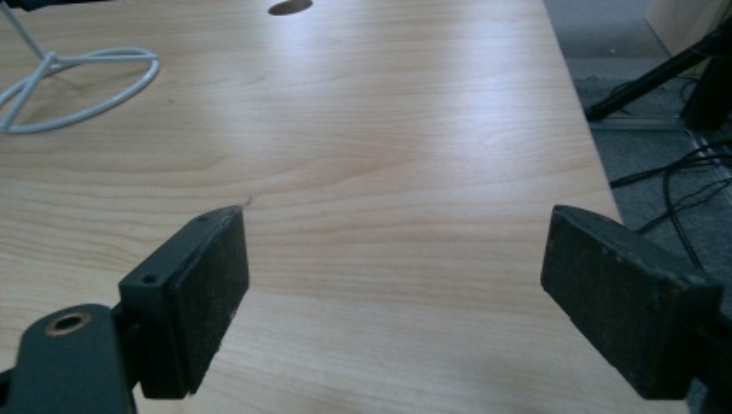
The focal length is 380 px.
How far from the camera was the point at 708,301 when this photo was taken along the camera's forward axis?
0.203 feet

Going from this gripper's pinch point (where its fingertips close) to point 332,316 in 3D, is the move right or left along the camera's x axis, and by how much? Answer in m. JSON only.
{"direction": "left", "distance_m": 0.021}

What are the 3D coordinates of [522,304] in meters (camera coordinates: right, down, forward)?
(0.057, 0.036, 0.137)

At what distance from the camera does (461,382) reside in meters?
0.12

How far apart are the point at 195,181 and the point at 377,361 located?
0.14m

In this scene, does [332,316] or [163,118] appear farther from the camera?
[163,118]

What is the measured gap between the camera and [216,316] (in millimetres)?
79

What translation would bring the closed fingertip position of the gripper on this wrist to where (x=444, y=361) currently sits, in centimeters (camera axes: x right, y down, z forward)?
(1.8, 4.6, 1.3)

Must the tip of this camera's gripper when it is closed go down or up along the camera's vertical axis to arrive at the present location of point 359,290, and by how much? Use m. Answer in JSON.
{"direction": "down", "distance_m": 0.027}

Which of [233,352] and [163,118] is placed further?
[163,118]

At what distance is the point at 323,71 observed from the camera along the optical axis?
11.16 inches

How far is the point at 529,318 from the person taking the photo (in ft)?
0.43

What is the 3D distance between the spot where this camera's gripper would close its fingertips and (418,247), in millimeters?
50

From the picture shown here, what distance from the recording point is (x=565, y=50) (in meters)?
1.60

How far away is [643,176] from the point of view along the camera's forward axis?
105.4 centimetres

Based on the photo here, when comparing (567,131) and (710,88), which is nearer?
(567,131)

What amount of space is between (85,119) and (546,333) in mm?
330

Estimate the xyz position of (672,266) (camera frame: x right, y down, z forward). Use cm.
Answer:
(5.4, 1.1, 6.6)

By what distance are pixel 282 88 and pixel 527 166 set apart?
0.585 ft

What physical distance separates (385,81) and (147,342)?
232mm

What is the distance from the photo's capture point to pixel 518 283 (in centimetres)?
14.2

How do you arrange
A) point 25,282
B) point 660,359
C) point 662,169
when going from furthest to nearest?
point 662,169 → point 25,282 → point 660,359

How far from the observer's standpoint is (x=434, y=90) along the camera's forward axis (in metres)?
0.24

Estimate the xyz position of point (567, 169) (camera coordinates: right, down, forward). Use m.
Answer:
(0.098, -0.018, 0.181)

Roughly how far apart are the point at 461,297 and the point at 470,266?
0.01 metres

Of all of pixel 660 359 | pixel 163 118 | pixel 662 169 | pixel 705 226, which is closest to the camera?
pixel 660 359

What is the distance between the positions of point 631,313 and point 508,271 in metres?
0.08
